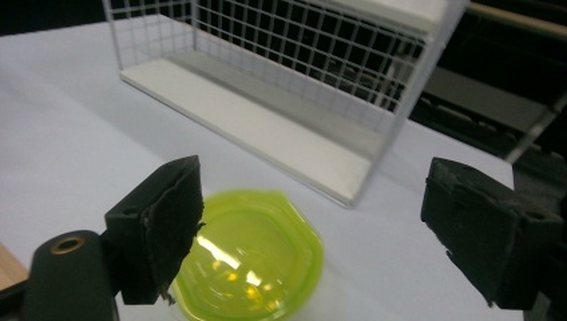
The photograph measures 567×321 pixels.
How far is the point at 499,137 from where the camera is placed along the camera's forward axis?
6.202 ft

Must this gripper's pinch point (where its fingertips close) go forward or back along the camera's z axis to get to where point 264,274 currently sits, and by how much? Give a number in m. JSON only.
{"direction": "forward", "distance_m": 0.075}

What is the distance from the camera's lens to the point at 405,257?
11.36 inches

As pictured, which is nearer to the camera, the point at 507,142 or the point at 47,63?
the point at 47,63

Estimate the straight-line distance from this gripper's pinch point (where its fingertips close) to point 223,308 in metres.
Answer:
0.104

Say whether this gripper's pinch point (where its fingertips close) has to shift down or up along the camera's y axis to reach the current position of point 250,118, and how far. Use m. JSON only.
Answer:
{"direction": "up", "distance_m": 0.065}

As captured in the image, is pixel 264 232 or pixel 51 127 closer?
pixel 264 232

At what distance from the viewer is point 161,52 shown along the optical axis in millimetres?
537

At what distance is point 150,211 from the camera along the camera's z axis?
0.210 ft

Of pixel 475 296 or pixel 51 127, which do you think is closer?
pixel 475 296

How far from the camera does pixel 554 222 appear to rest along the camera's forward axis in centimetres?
6.0

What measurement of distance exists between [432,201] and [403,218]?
0.857 feet

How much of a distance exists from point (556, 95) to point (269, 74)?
1.535 metres

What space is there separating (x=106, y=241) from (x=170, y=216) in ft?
0.048

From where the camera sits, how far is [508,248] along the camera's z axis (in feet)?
0.208

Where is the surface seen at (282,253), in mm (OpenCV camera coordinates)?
(0, 64, 200)

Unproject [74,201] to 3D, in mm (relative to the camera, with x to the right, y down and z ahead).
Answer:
(-197, 39, 272)

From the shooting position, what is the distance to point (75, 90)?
40.6 centimetres

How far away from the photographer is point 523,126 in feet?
4.834

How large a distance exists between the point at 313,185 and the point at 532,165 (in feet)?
6.608

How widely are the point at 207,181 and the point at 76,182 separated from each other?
0.417ft

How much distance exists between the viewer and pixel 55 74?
1.402 ft

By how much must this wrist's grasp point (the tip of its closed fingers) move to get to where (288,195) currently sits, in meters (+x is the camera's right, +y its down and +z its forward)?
(-0.003, 0.033, 0.212)

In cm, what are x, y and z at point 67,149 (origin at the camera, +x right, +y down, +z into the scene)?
(-23.8, -1.2, 31.9)

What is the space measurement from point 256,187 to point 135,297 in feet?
0.845

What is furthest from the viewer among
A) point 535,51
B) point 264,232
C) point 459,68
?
point 459,68

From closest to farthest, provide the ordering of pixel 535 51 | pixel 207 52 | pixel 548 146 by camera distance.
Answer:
pixel 207 52 < pixel 535 51 < pixel 548 146
